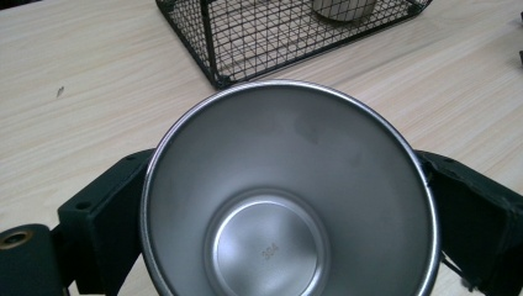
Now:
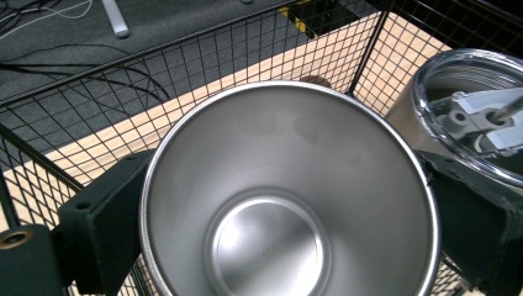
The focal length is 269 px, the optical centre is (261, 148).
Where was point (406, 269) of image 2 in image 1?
on the gripper
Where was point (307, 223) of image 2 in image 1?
moved
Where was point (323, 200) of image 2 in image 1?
moved
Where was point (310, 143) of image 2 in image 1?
moved
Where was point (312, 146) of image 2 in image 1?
moved
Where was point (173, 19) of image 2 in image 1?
out of view
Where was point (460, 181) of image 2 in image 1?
on the gripper
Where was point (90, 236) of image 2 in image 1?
on the gripper
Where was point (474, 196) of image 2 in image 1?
on the gripper
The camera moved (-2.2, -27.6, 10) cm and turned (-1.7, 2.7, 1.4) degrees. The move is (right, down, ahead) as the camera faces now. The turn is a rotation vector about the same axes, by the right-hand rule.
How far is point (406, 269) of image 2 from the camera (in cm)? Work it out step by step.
In image 1: it moves with the camera, so can't triangulate
Estimated depth ≈ 7.6 cm
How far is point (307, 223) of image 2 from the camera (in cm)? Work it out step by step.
In image 1: it moved, so can't triangulate
Estimated depth ≈ 11.1 cm
